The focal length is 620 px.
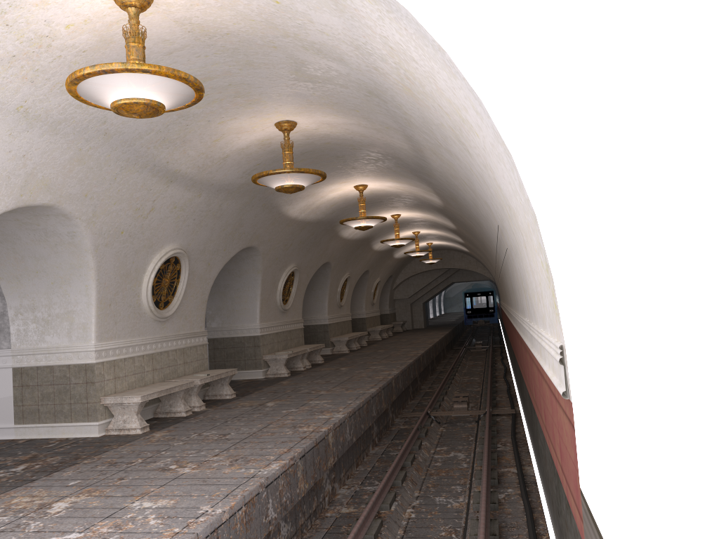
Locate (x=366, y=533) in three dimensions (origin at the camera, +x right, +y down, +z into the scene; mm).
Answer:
(79, 2825, 6672)

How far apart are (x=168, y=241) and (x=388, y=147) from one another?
3.68 meters

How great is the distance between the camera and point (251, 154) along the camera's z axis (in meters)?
9.36

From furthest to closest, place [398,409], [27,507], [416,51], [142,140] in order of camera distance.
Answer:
[398,409] → [142,140] → [27,507] → [416,51]

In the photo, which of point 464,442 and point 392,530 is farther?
point 464,442

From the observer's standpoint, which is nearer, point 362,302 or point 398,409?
point 398,409

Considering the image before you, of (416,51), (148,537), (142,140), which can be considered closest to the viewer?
(416,51)

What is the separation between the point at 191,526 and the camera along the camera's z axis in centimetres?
447

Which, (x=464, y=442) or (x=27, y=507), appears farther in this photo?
(x=464, y=442)

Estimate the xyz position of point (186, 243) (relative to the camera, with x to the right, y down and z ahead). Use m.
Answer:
(-2.83, -0.43, 10.20)

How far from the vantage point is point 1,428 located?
857 cm

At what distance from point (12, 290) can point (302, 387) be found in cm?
536

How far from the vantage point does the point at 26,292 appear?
27.8 ft

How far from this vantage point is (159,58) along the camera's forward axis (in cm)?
594

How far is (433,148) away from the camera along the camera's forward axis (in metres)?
7.10

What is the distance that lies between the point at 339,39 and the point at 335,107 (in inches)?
102

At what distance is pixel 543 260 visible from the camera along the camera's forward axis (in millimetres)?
3193

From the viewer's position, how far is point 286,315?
16.1 m

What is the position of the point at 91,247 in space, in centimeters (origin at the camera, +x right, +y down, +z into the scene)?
(-343, -28, 797)

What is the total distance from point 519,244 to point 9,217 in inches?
235

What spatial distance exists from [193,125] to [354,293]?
18588 mm

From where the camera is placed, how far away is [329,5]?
166 inches

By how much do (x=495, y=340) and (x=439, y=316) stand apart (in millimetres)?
21372
